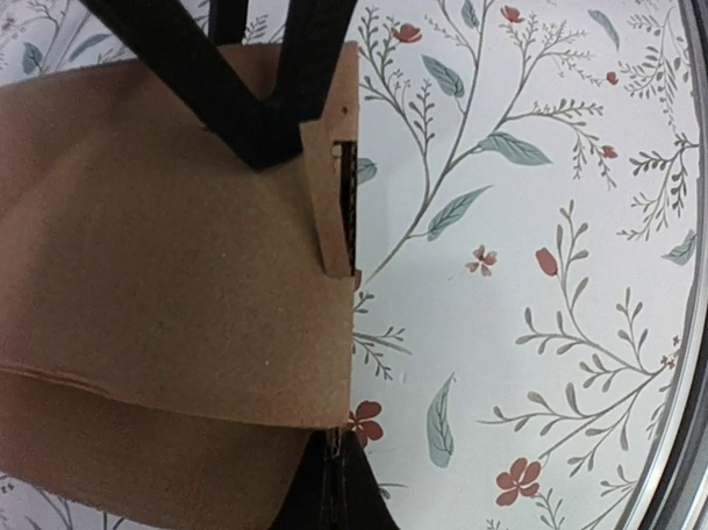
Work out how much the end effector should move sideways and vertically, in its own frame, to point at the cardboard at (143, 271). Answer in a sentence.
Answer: The sideways and vertical offset from the gripper's axis to the cardboard at (143, 271) is 0.042 metres left and 0.048 metres up.
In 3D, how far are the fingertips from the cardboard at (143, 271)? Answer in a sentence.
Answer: The cardboard at (143, 271) is located 0.064 metres from the end effector's fingertips.
